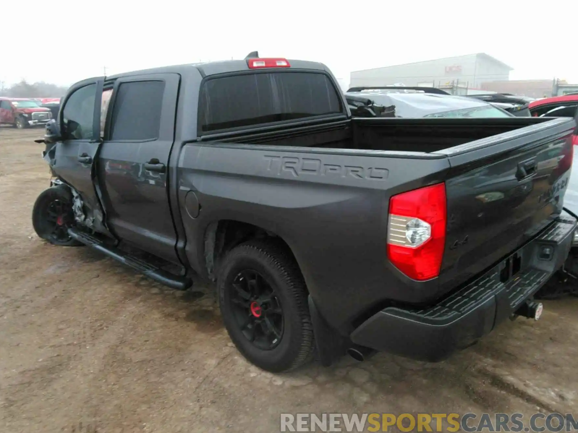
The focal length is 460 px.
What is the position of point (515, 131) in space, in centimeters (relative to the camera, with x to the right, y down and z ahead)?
(128, -48, 262)

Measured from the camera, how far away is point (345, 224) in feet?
7.19

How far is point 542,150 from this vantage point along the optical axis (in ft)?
8.65

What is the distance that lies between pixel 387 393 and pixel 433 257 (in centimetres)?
116

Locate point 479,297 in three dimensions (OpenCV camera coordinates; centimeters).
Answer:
(93, 40, 226)

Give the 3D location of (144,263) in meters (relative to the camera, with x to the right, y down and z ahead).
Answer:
(-1.24, 0.40, 4.00)

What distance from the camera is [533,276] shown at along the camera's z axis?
278 cm

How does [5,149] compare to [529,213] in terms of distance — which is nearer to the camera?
[529,213]

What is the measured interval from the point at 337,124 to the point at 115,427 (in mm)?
2937

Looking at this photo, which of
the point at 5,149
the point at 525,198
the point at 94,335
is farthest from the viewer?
the point at 5,149

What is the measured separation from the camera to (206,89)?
3324 millimetres

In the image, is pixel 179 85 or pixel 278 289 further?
pixel 179 85

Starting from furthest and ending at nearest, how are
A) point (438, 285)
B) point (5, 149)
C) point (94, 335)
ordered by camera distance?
1. point (5, 149)
2. point (94, 335)
3. point (438, 285)

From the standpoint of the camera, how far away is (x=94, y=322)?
12.4ft

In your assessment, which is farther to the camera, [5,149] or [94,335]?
[5,149]

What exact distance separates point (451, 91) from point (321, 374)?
2660 centimetres

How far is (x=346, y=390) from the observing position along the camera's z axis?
2.83 m

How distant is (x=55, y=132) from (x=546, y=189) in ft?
14.4

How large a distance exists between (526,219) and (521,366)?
1030mm

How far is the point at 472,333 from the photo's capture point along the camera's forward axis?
7.11ft

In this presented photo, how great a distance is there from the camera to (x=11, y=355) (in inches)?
131

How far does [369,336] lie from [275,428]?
81cm

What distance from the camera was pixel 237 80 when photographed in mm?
3513
